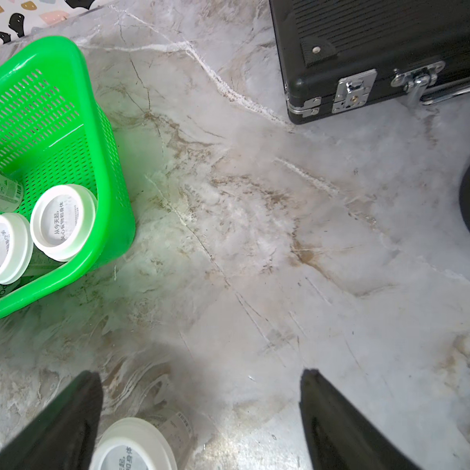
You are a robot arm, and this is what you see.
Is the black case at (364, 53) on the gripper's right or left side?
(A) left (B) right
B
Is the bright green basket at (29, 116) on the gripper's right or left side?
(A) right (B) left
B
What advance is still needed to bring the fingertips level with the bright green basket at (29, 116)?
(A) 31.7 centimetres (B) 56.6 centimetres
A
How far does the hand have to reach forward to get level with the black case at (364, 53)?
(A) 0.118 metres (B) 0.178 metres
B
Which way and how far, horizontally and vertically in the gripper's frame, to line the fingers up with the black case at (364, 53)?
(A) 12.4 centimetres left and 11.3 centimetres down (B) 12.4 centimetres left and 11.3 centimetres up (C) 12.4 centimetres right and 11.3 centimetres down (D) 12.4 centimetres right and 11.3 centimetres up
D
